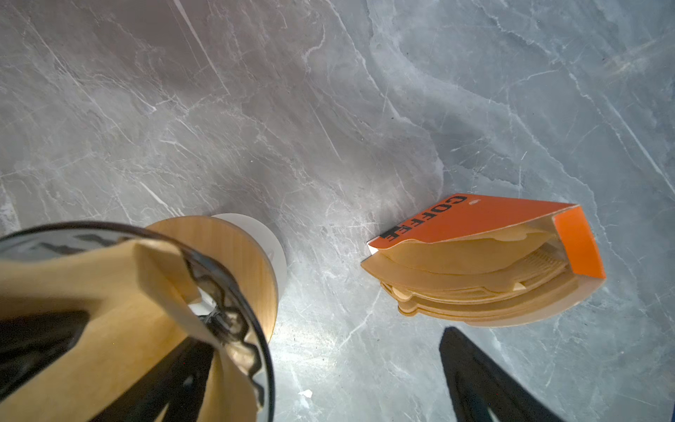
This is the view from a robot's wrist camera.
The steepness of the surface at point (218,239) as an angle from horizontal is 2°.
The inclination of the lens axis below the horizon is 81°.
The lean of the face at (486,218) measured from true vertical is 3°.
